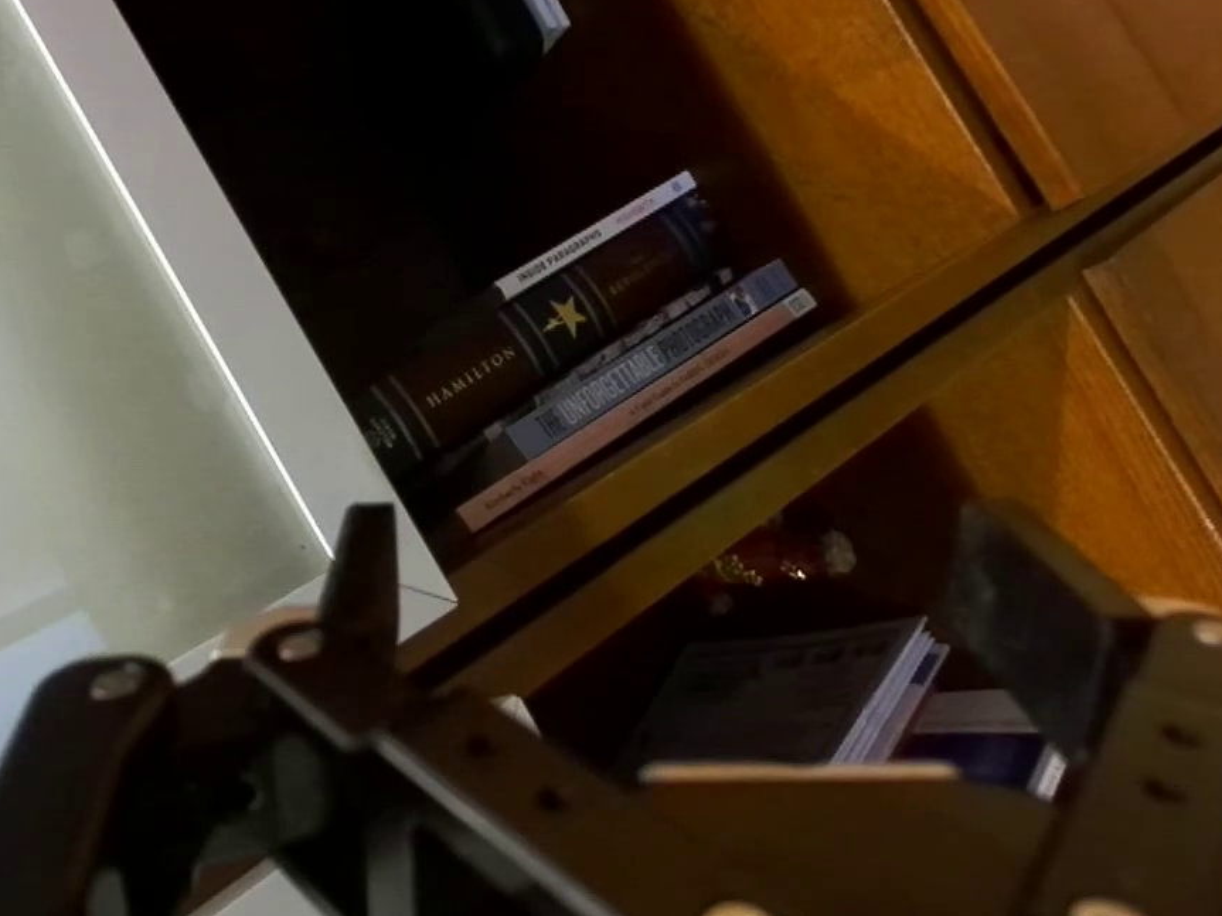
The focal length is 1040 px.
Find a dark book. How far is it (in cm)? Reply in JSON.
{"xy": [506, 347], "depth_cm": 49.3}
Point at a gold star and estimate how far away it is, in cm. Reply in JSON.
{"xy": [568, 319], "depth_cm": 51.4}
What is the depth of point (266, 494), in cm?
25.1
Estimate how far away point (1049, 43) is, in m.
0.481
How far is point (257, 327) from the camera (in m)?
0.253
